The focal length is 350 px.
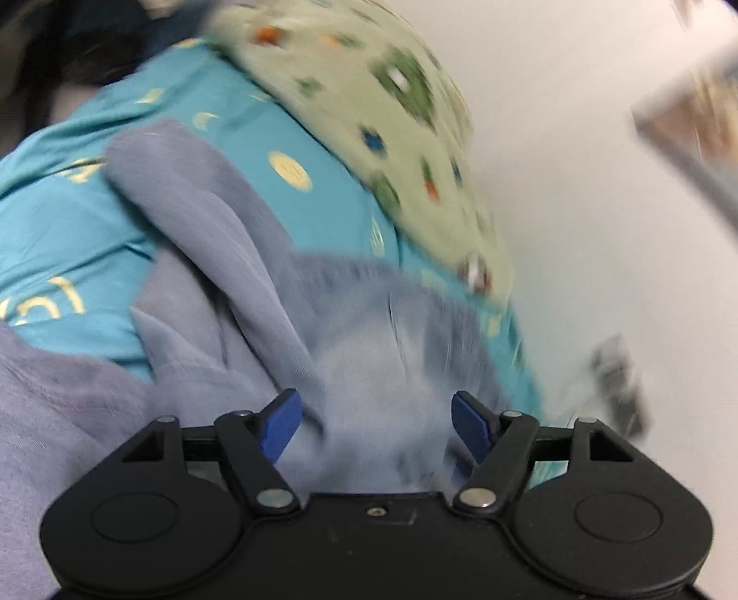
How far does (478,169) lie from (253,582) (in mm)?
1473

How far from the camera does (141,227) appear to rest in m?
0.234

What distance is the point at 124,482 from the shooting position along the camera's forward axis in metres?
0.053

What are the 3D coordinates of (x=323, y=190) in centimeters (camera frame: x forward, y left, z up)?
(47.5, 8.0, 18.4)

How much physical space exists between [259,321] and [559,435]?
0.200m

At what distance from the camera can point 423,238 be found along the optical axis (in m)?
0.632

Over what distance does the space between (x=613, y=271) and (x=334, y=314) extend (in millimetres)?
796

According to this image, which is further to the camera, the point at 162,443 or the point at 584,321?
the point at 584,321

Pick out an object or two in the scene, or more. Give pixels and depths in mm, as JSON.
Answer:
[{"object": "white wall", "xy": [599, 184], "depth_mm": 851}, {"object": "jeans", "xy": [382, 350], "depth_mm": 338}]

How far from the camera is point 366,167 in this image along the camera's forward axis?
1.821ft

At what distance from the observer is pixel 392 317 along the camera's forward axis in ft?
1.240

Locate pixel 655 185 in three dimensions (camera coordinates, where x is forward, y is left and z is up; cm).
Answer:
(69.5, -80.4, 38.0)

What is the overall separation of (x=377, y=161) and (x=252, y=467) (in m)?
0.584

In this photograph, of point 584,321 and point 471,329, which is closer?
point 471,329

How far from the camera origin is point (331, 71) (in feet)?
1.630

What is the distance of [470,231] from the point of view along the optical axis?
0.698m

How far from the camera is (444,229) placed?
2.132 feet

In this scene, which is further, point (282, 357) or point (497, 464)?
point (282, 357)
